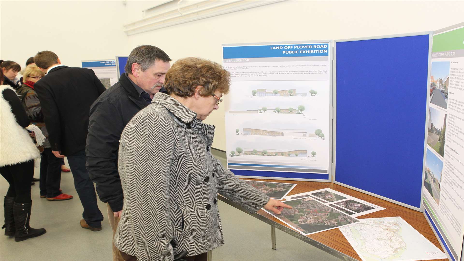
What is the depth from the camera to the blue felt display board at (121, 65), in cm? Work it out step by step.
Edges: (118, 56), (118, 77)
True span across the view ≈ 26.8 cm
Span in pixels = 77 − 56 = 21 px
Focal length ≈ 320 px
Depth = focal length × true span ÷ span in pixels = 320 × 26.8 ÷ 21 = 408.4 cm
